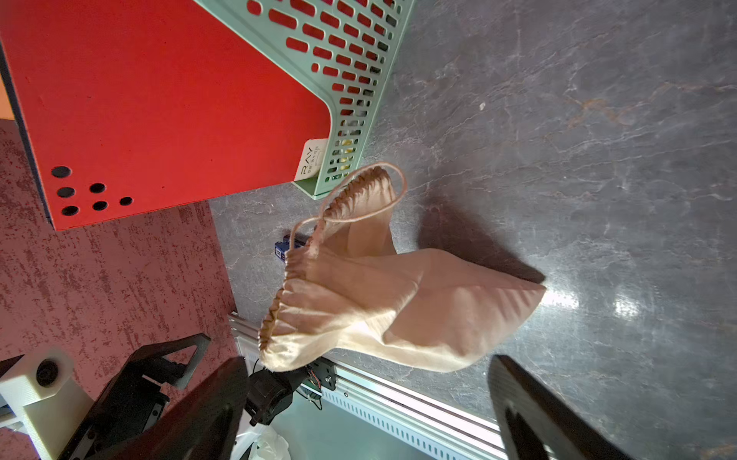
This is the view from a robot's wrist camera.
Prompt: Next: the spot at (636, 446) or the spot at (96, 112), which is closer to the camera?
Response: The spot at (96, 112) is nearer.

Prompt: Check whether the distance from the camera to the spot at (396, 227) exceeds 20 cm.
Response: yes

Prompt: How far into the scene is the spot at (206, 329), counting from the camera? No need to be exact.
Response: Approximately 74 cm.

Prompt: In this picture, how far from the camera is the spot at (556, 23)? No need to be exact.
Response: It's 24 cm away.

Prompt: Could you check if the spot at (352, 425) is closer to the camera than 32 cm?
Response: no

